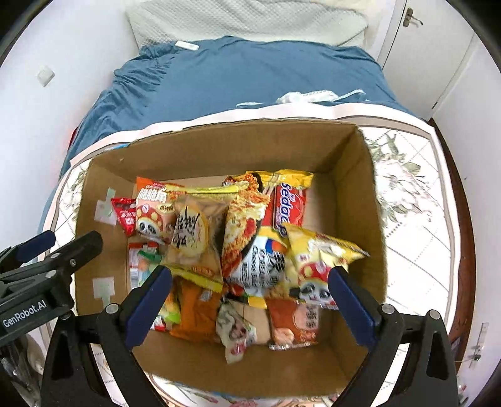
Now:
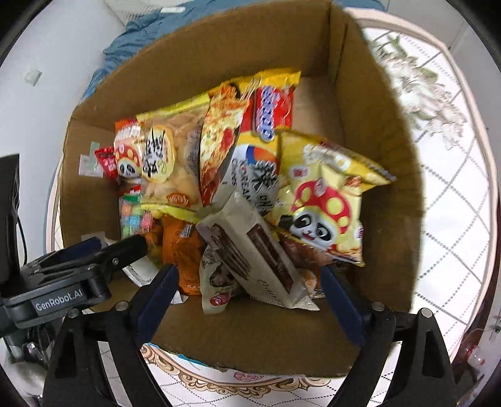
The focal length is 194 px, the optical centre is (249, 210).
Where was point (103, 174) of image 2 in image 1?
[116, 222]
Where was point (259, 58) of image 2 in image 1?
[283, 158]
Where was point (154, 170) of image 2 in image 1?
[183, 243]
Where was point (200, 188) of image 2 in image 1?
[221, 262]
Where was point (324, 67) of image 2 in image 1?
[331, 168]
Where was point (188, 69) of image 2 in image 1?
[222, 155]
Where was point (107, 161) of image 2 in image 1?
[125, 213]
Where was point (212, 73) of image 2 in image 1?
[241, 162]
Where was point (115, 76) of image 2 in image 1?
[151, 141]
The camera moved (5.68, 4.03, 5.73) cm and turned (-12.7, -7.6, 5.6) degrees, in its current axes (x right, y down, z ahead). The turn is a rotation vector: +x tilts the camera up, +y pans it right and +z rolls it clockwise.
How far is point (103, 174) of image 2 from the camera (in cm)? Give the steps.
Match in image 1: (116, 222)
Lens distortion: too large to triangulate
Depth by eye ≈ 26.9 cm
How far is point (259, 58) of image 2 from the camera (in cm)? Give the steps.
Match in image 1: (283, 158)
Lens distortion: too large to triangulate
Depth by eye ≈ 16.5 cm
